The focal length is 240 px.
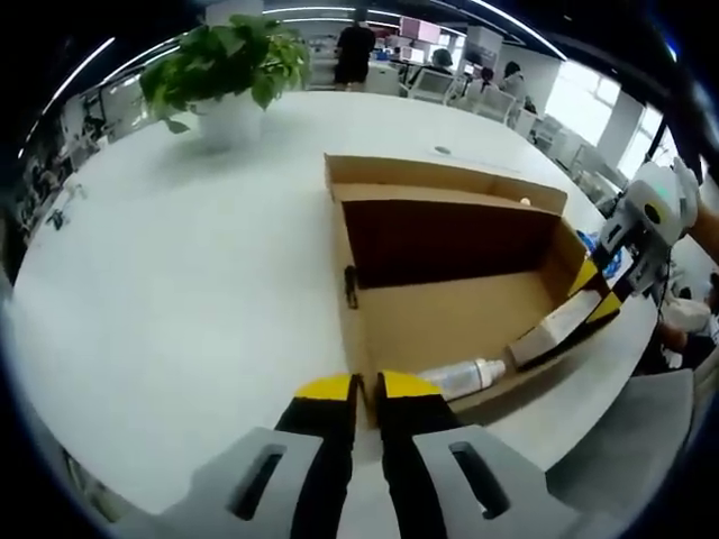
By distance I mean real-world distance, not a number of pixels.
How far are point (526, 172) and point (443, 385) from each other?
66.2 cm

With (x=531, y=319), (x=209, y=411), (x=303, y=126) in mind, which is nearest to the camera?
(x=209, y=411)

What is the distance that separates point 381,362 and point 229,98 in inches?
18.93

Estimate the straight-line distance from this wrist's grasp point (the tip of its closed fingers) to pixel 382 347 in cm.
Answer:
7.5

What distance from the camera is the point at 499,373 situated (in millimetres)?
170

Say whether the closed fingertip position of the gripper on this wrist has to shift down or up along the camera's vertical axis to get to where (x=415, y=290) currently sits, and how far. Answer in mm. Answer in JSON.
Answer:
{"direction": "up", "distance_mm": 28}

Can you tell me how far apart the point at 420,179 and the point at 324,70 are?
295.5 centimetres

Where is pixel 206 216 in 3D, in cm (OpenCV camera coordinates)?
(-22.6, -7.2, 27.0)

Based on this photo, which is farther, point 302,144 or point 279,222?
point 302,144

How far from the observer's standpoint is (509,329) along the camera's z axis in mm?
220

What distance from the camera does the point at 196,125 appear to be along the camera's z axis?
1.671 feet

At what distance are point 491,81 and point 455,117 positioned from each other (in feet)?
9.185

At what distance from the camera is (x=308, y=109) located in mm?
584

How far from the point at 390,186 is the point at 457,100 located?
3.580 meters

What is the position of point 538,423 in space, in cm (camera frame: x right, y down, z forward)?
(17.7, 16.3, 15.8)

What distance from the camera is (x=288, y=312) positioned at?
0.209 metres

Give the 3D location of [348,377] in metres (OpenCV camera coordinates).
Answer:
(-0.009, 0.050, 0.099)

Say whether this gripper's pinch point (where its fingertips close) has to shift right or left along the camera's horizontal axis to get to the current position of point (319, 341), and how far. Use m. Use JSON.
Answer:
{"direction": "left", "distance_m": 0.040}

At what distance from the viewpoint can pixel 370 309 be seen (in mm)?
219

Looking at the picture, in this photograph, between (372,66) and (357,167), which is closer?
(357,167)

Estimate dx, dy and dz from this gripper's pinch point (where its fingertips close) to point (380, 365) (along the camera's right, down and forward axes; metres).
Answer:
(0.012, 0.030, 0.059)

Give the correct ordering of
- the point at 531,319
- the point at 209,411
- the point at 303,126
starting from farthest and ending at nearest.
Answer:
the point at 303,126
the point at 531,319
the point at 209,411

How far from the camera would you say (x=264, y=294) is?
0.216 metres

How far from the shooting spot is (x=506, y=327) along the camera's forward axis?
0.729 ft

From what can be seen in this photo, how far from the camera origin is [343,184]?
0.308m

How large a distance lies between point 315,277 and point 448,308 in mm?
139

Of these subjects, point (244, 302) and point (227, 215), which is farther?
point (227, 215)
